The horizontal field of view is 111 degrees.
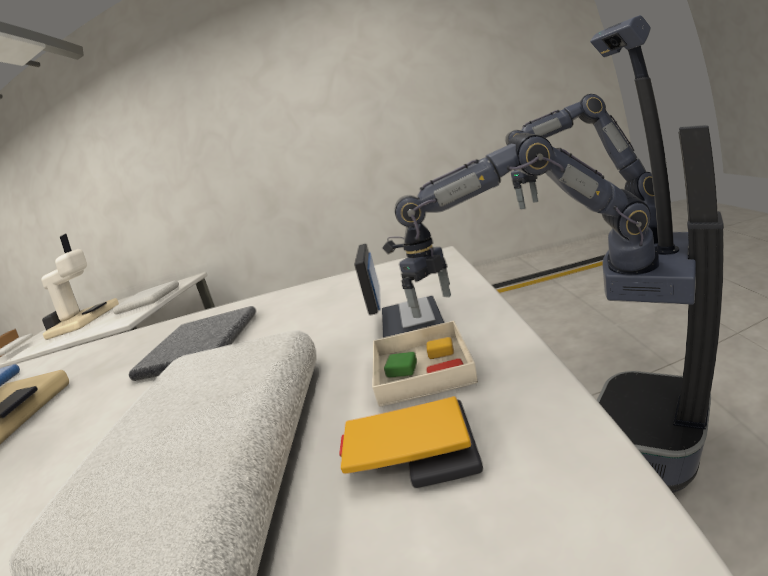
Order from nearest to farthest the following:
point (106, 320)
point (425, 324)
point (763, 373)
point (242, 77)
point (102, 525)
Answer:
1. point (102, 525)
2. point (425, 324)
3. point (763, 373)
4. point (106, 320)
5. point (242, 77)

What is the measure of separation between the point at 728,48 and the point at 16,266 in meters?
13.222

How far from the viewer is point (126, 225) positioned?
411.3 centimetres

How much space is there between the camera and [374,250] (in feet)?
14.039

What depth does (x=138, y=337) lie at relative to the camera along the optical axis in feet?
6.632

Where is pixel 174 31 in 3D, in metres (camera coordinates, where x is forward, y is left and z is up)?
(3.462, 2.428, 2.972)

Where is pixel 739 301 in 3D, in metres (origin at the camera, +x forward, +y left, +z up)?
(1.981, -2.489, -0.095)

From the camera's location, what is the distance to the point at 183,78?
3.647m

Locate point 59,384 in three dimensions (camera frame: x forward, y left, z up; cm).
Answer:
(142.1, 156.7, -46.6)

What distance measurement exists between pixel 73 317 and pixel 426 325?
4106 millimetres

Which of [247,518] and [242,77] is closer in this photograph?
[247,518]

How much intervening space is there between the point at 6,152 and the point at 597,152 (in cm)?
808.7

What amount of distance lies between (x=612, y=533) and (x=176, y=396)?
3.012 feet

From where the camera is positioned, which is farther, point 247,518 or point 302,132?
point 302,132

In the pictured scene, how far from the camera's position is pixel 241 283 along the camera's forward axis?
14.295 feet

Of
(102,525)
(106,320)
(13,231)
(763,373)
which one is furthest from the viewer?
(13,231)

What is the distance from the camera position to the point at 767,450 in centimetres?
96.1

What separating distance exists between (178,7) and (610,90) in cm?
518.4

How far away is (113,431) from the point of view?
719mm

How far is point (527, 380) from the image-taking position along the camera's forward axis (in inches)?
31.32

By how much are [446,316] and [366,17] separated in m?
3.769

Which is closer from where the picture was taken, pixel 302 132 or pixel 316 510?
pixel 316 510

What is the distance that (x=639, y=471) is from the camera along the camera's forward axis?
467 mm
